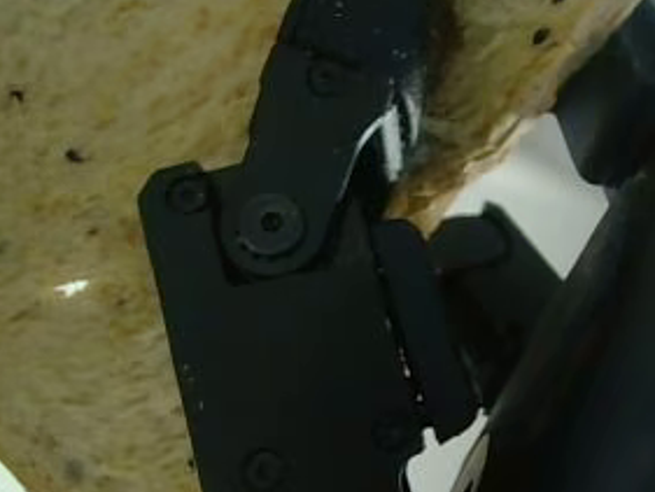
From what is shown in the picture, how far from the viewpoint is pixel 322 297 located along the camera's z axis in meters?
0.077

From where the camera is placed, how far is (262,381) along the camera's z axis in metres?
0.076

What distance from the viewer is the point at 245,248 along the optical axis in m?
0.080

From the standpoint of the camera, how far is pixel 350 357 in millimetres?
76

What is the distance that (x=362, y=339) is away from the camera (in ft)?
0.249
